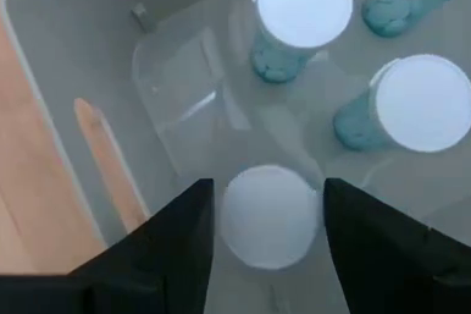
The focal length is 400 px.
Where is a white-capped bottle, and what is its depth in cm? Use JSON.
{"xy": [264, 218], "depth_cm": 9.7}
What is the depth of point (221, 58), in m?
0.168
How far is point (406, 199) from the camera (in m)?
0.164
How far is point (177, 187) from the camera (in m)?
0.163
